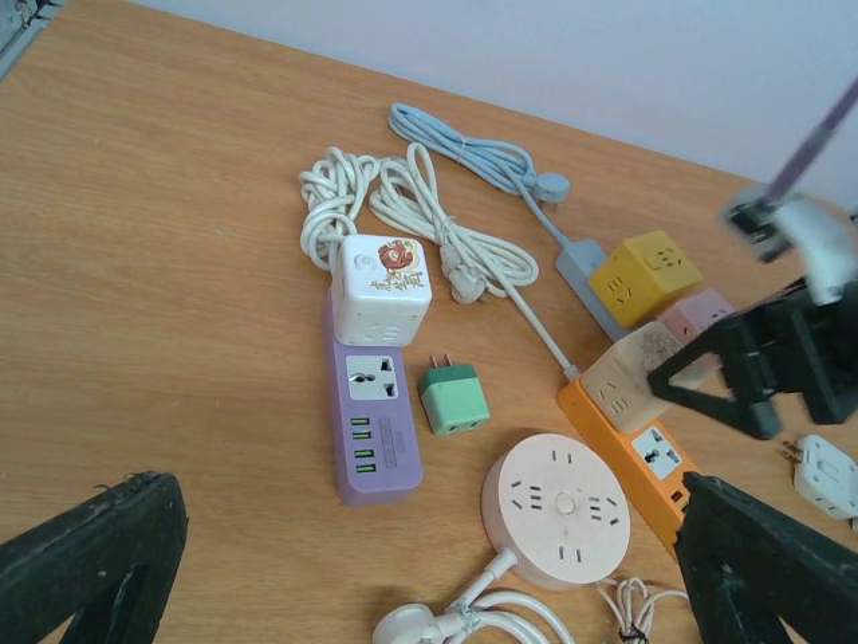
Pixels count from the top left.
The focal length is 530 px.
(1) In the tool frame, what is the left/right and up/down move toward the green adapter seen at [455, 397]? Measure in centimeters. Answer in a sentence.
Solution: The alignment correction needed for the green adapter seen at [455, 397] in the gripper's own frame is 1.7 centimeters right and 14.5 centimeters down.
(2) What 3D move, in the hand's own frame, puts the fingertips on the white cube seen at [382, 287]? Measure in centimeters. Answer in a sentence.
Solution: Measured from the fingertips in the gripper's frame, the white cube seen at [382, 287] lies 3.1 centimeters left, 5.6 centimeters down and 23.6 centimeters forward.
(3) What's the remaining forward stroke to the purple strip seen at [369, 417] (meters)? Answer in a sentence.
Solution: Looking down the gripper's axis, the fingertips are behind the purple strip seen at [369, 417] by 0.210 meters.
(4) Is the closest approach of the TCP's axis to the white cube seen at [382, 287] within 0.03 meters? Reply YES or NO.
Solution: NO
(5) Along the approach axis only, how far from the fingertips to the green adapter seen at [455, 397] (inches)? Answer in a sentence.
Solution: The axial distance from the jaws to the green adapter seen at [455, 397] is 9.7 inches.
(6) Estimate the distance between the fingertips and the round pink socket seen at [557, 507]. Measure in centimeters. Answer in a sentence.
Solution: The Euclidean distance from the gripper fingertips to the round pink socket seen at [557, 507] is 28.8 centimeters.
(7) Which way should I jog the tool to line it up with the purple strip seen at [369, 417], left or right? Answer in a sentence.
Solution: The purple strip seen at [369, 417] lies to the gripper's left.
